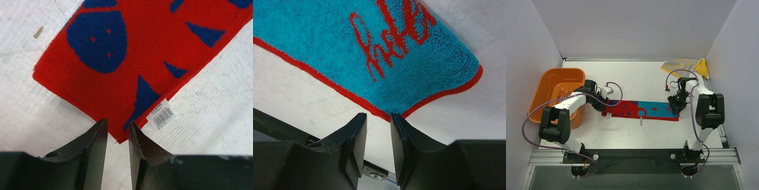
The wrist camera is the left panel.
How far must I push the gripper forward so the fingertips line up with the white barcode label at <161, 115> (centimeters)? Around 3.0 cm forward.
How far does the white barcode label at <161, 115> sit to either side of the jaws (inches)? Around 1.9 in right.
